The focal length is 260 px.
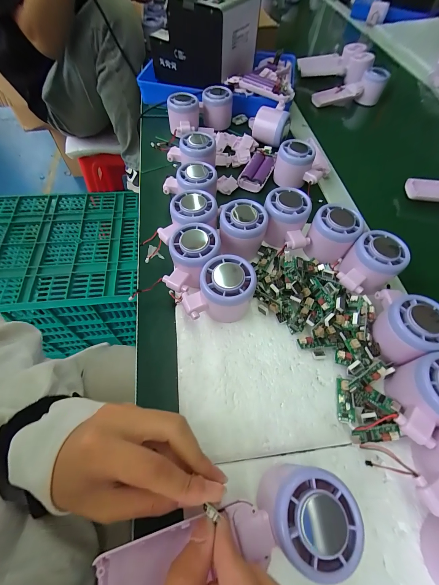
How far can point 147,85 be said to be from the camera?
0.499 meters

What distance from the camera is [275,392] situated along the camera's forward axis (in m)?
0.250

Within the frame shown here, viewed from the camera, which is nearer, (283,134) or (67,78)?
(283,134)

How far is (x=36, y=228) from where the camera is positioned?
79.8 centimetres

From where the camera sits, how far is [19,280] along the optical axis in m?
0.703

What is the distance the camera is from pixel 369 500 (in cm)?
21.2

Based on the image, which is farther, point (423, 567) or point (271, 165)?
point (271, 165)

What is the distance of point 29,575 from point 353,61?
97.4 centimetres

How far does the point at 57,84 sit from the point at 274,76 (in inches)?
22.15

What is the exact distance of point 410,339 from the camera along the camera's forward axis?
23.4 cm

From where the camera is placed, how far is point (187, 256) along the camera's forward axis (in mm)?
268

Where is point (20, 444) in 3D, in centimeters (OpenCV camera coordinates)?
(-15.7, 12.0, 20.3)

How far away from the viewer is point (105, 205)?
862 mm

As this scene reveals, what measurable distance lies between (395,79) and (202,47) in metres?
0.937

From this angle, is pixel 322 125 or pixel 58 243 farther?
pixel 58 243

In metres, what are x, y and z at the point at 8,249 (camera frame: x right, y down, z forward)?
(-0.608, -0.124, 0.740)

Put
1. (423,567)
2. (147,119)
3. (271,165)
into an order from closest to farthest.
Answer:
(423,567)
(271,165)
(147,119)

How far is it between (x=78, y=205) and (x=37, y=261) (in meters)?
0.247

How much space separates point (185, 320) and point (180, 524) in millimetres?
169

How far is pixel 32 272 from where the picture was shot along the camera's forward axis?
705 millimetres

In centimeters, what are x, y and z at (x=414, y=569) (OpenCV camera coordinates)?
(14.6, 20.7, 19.2)

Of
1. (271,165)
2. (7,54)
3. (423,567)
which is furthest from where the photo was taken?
(7,54)

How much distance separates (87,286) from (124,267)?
0.362 ft
